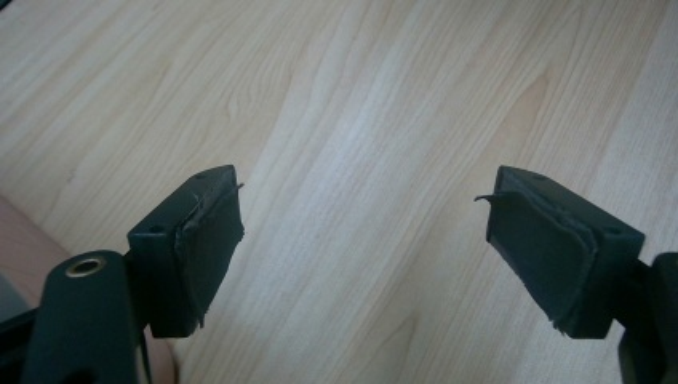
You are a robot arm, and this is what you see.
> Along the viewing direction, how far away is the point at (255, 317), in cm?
Approx. 16.5 centimetres.
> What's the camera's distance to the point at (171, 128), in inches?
Approx. 9.0 inches.
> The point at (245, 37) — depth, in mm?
Approx. 248 millimetres.
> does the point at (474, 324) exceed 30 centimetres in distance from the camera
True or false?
False.
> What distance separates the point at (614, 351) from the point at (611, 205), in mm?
Approx. 60 millimetres.
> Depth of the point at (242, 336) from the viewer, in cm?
Approx. 16.3 centimetres.
